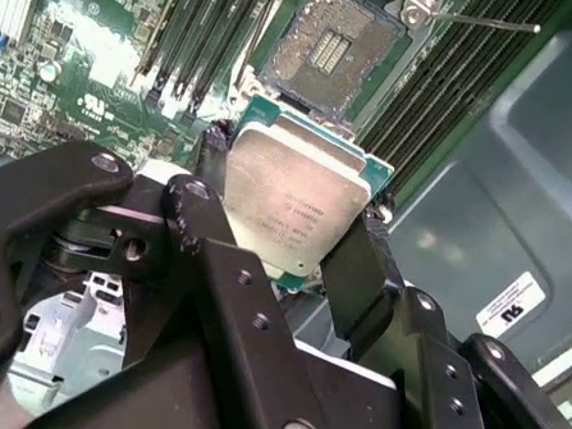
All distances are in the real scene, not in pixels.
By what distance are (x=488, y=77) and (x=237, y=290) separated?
9.13 inches

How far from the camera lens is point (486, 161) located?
0.869ft

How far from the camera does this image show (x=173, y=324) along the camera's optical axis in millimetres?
92

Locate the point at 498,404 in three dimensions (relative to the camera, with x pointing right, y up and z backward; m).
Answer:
(0.044, -0.039, -0.106)

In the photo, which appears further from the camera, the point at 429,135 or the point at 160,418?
the point at 429,135

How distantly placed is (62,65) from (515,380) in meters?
0.247

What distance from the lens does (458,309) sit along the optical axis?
234mm

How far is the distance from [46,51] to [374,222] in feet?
0.640

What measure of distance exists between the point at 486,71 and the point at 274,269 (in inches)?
6.94

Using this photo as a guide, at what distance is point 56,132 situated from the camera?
276mm

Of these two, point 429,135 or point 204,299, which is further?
point 429,135

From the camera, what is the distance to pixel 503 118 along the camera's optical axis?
273 millimetres

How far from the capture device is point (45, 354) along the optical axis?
27.3 centimetres

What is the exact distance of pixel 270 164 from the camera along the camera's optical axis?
140 mm

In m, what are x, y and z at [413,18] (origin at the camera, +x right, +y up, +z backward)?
(0.061, 0.094, -0.248)

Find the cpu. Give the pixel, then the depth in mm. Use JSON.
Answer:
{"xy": [291, 195], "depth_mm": 145}

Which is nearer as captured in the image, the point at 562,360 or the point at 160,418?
the point at 160,418

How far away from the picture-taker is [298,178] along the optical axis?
5.61 inches
